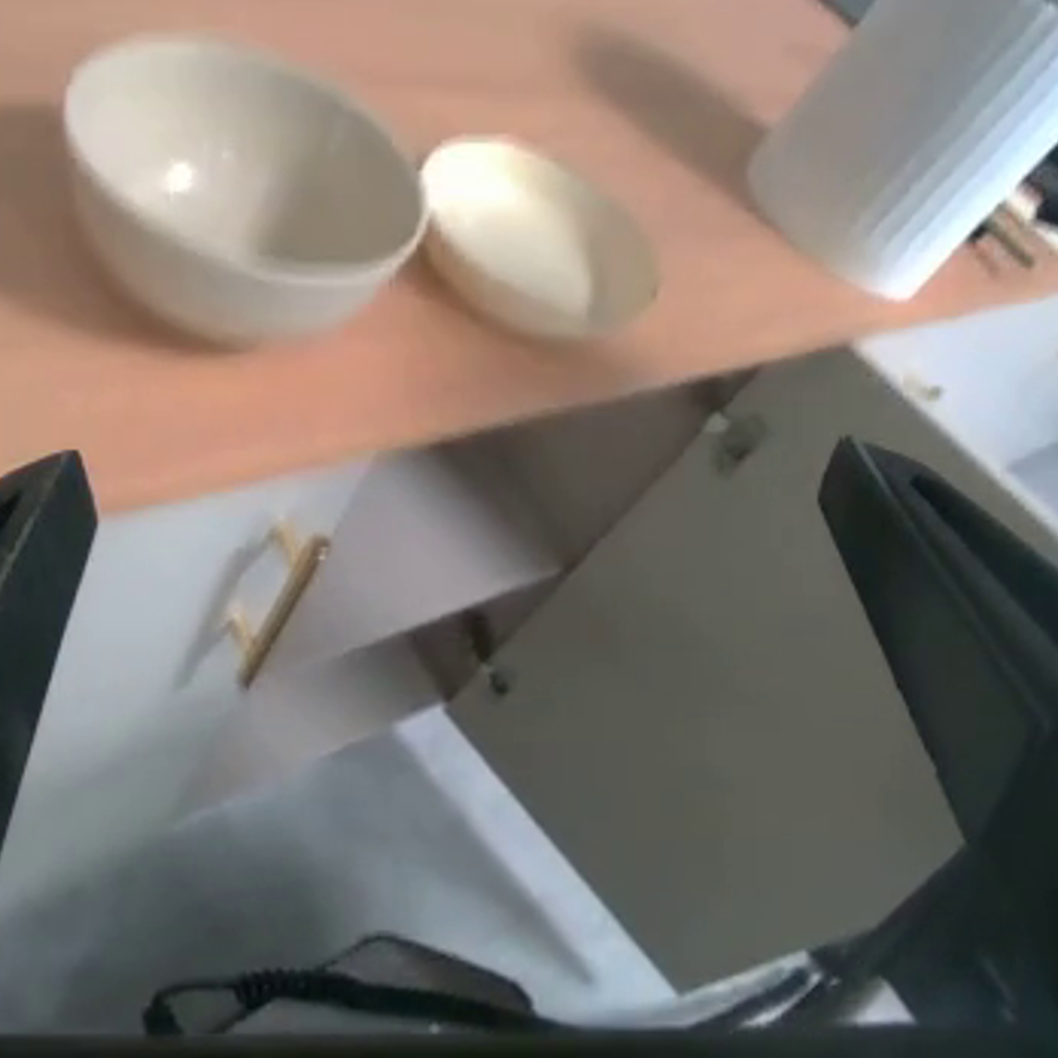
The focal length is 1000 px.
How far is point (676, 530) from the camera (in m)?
0.81
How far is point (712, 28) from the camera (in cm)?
85.3
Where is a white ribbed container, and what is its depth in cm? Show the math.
Location: (928, 132)
Edge pixels: (856, 29), (1016, 183)
Size in pixels = sqrt((1016 - 856)**2 + (183 - 29)**2) = 222 px
True size ~ 13.6 cm
Depth = focal length * true size / size in pixels = 1000 * 13.6 / 222 = 61.3 cm
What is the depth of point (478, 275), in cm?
46.0
